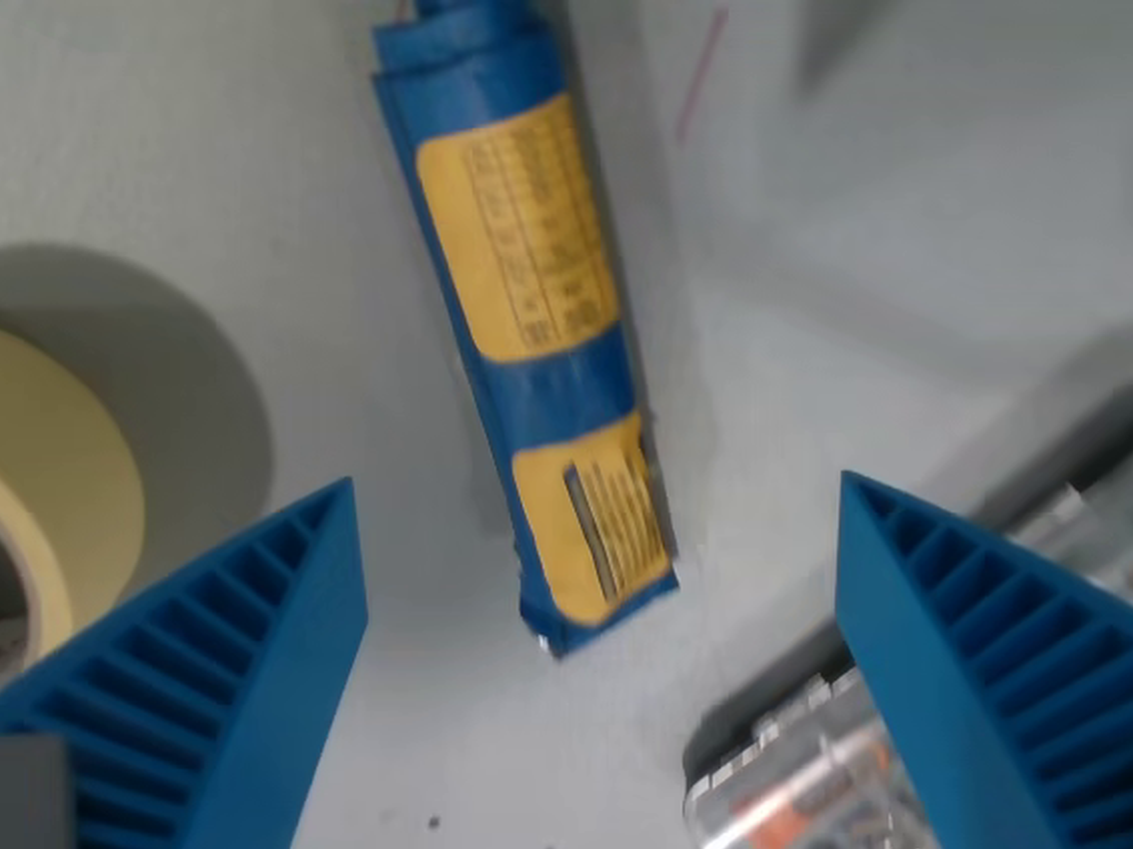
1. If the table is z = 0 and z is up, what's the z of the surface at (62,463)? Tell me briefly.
It's 1.2 inches up.
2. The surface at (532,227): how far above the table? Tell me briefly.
Its height is 1.2 inches.
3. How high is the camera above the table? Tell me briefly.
It's 11.0 inches up.
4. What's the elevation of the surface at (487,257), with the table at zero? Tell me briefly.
It's 1.1 inches up.
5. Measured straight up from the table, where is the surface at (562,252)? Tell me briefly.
Its height is 1.2 inches.
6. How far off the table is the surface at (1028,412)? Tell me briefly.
Its height is 0.0 inches.
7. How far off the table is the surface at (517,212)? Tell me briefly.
Its height is 1.2 inches.
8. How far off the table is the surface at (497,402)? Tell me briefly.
Its height is 1.0 inches.
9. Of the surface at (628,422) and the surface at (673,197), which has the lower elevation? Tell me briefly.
It's the surface at (673,197).
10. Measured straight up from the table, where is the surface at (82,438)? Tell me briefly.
Its height is 0.7 inches.
